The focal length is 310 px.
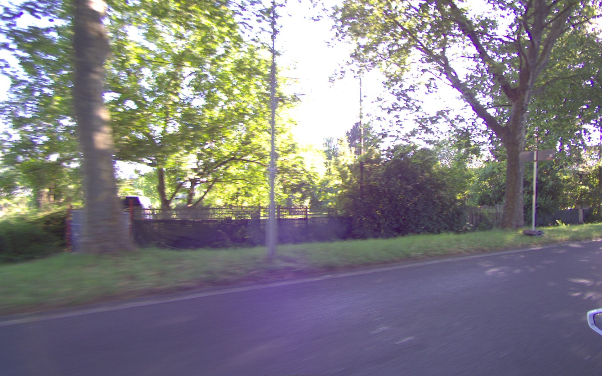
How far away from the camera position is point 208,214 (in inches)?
542

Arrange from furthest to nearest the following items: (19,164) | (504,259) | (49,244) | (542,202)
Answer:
(542,202), (49,244), (19,164), (504,259)

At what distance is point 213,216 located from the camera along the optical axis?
45.4 feet

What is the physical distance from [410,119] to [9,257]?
1635cm

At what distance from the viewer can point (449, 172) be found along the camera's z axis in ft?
59.5

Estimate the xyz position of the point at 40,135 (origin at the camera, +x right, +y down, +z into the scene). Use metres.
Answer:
(-9.86, -1.99, 11.58)

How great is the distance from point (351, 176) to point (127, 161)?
39.6ft

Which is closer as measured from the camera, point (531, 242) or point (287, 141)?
point (531, 242)

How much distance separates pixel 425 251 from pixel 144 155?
10.2 meters

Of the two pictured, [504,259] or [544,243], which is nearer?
[504,259]

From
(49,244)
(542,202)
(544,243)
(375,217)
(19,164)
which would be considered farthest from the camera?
(542,202)

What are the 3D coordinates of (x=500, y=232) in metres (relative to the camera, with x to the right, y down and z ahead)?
(6.84, 1.41, 10.71)

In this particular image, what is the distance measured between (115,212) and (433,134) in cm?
1406

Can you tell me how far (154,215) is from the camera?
12.8 meters

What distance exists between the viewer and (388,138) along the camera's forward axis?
44.7 ft

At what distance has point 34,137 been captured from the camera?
1196cm

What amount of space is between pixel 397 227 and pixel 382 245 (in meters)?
11.6

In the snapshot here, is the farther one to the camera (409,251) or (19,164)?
(19,164)

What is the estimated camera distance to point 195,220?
527 inches

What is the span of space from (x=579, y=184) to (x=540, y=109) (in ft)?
52.7

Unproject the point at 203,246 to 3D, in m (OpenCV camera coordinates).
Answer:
(-4.12, 2.22, 12.68)

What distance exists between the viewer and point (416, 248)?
285 inches

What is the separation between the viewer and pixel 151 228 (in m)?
12.7
